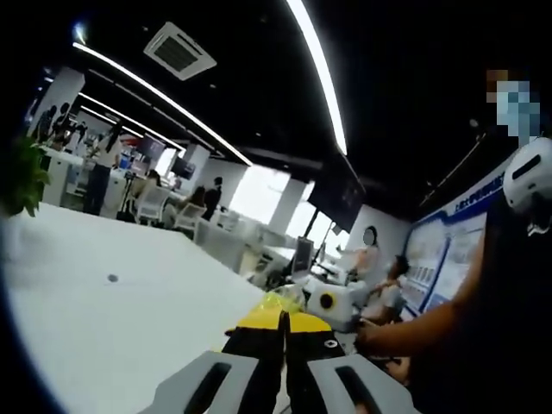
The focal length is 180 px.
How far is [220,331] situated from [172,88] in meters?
4.255

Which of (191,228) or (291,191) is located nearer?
(191,228)

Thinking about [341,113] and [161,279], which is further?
[341,113]

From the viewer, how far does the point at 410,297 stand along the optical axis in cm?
221.0

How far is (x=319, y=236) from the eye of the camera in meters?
4.577

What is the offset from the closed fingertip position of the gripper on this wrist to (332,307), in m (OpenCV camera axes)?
(0.067, 0.062, 0.103)

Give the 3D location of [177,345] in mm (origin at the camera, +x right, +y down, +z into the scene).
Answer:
(-258, 286, 307)

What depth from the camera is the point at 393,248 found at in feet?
12.979

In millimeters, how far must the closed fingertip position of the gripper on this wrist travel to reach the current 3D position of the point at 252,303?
685

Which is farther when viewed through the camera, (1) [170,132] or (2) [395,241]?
(1) [170,132]

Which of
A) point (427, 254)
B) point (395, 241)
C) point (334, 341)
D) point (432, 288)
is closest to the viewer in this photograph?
point (334, 341)

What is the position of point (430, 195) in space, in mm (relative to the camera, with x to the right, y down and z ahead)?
(2978, -613, 2836)

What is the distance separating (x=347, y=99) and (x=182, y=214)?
3076 millimetres

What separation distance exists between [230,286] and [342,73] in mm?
2334

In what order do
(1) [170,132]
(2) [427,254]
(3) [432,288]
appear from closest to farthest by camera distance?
(3) [432,288] → (2) [427,254] → (1) [170,132]

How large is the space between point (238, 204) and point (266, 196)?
3.116 feet

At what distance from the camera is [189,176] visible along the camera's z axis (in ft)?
10.951

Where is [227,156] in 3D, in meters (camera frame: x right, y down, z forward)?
(-1.996, -2.348, 5.718)

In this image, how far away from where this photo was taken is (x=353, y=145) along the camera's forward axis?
2.856 metres

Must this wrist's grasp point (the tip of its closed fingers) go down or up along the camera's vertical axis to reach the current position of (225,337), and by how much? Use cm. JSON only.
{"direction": "down", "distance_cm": 27.4}

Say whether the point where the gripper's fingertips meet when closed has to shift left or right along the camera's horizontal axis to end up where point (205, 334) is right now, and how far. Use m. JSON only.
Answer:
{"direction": "left", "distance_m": 0.220}

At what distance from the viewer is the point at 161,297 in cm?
44.8

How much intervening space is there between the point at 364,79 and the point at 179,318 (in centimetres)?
249.3

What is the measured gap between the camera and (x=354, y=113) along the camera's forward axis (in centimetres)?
209.0

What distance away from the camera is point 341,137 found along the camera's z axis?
2.150 metres

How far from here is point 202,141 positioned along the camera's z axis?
4988 mm

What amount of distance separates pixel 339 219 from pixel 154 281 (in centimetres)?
103.4
